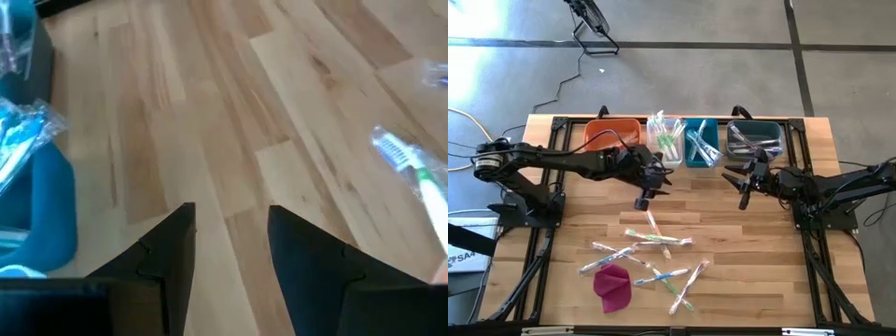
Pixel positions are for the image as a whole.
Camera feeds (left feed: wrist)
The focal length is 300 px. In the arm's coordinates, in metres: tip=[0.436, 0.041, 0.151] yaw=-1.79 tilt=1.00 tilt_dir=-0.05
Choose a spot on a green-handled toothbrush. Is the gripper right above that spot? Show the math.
Green-handled toothbrush: pixel (441, 210)
Where the gripper would land: (269, 304)
Error right in the image: about 0.123 m
Error up in the image: about 0.047 m
Image right, in the arm's axes = (cos(yaw), sin(yaw)) = (cos(-1.79), sin(-1.79)) = (-0.217, -0.976)
Image up, in the arm's axes = (-sin(yaw), cos(yaw)) = (0.976, -0.217)
Move = error right * image right + error up * image up = 0.123 * (-0.217, -0.976) + 0.047 * (0.976, -0.217) = (0.019, -0.130) m
New position = tip + move = (0.436, 0.041) + (0.019, -0.130) = (0.455, -0.089) m
Distance to move = sqrt(0.019^2 + (-0.130)^2) = 0.131 m
Lined up (within 0.02 m)? 0.131 >= 0.02, so no
